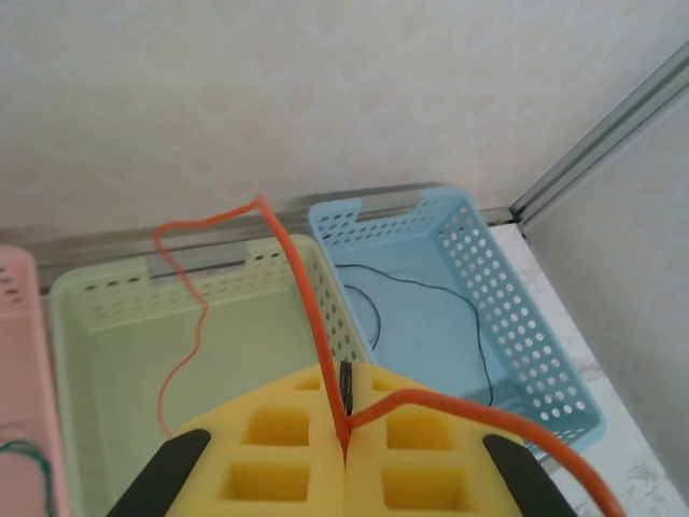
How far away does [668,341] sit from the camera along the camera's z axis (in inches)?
21.06

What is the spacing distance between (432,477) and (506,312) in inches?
17.55

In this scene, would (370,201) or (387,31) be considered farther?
(370,201)

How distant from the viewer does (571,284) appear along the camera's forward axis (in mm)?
631

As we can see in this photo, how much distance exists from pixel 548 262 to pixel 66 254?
2.107 ft

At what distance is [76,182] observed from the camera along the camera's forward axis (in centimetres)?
30.8

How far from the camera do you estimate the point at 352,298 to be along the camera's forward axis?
46.2cm

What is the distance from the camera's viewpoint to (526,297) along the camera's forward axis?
1.465 ft

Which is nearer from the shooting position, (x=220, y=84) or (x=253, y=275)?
(x=220, y=84)

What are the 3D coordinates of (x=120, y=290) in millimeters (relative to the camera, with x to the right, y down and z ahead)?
(-177, 26, 332)

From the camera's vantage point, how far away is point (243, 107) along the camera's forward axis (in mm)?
301

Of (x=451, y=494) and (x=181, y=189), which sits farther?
(x=181, y=189)

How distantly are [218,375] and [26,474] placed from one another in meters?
0.146

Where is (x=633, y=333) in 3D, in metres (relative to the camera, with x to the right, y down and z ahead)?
(0.400, 0.104, 0.571)

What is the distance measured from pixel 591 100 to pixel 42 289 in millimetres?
600

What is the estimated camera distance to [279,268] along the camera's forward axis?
401mm

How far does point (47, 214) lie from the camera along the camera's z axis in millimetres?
326
